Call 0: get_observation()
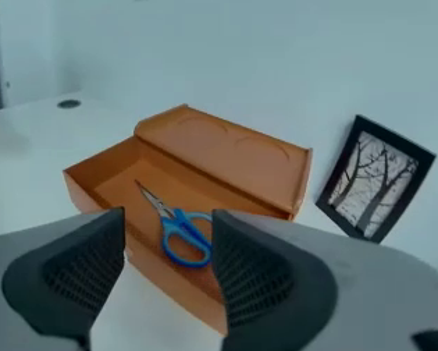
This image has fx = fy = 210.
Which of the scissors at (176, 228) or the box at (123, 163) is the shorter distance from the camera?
the scissors

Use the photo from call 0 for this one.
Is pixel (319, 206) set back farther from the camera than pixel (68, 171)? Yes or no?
yes

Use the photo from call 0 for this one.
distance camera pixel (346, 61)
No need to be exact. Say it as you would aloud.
two hundred seventy-three millimetres

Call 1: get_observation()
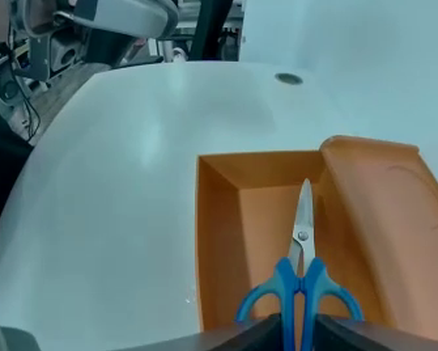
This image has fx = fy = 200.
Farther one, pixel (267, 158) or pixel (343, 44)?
pixel (343, 44)

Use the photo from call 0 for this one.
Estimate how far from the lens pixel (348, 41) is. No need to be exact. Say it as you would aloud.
two hundred fifty-seven millimetres

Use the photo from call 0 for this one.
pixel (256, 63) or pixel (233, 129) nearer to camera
pixel (256, 63)

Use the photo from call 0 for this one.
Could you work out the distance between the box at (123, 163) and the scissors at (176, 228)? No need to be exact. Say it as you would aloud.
one hundred thirty-six millimetres

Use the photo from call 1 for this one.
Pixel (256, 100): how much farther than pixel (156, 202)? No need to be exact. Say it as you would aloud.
one hundred sixty millimetres

